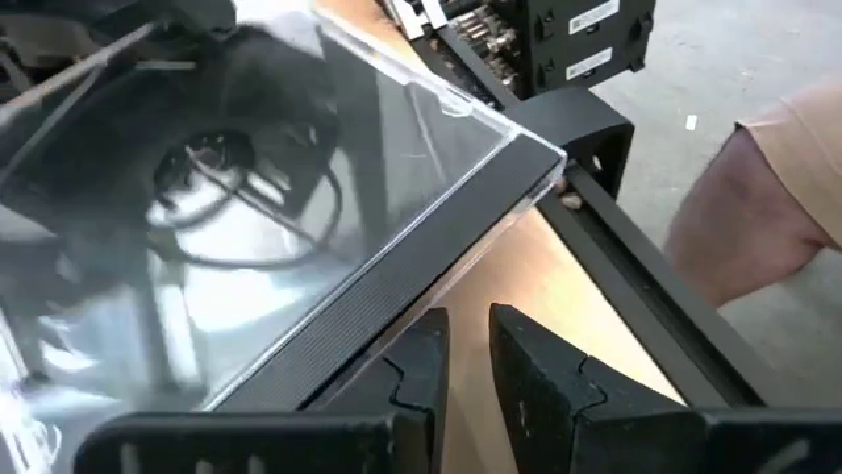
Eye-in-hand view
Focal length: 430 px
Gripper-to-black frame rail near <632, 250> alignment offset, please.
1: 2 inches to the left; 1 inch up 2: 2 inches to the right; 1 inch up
2: 2 inches to the right; 1 inch up
